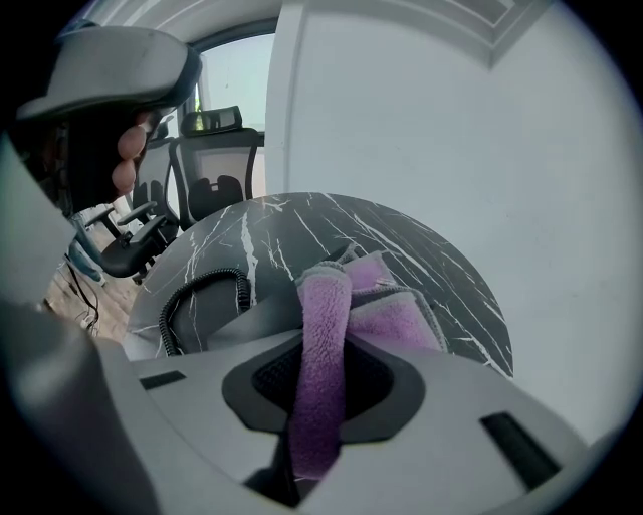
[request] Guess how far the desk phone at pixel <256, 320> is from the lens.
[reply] 13.6 centimetres.
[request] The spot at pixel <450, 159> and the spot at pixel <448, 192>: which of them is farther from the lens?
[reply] The spot at pixel <448, 192>.
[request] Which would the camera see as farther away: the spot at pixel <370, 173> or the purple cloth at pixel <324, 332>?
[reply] The spot at pixel <370, 173>.
